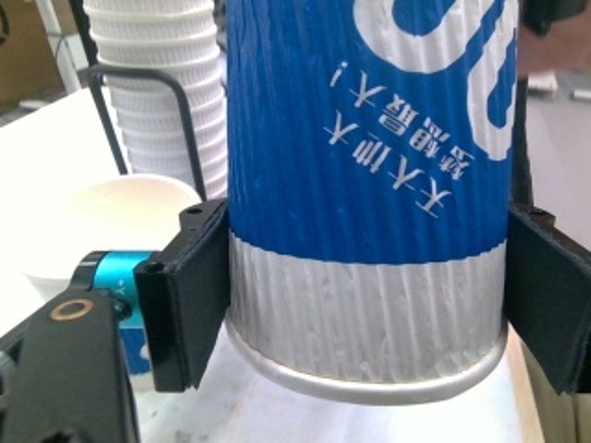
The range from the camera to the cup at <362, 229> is 2.8in.
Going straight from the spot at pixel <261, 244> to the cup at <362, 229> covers 0.8in.
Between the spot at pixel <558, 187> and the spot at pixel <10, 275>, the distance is 66.8in.
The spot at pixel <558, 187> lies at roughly 57.7in from the camera.
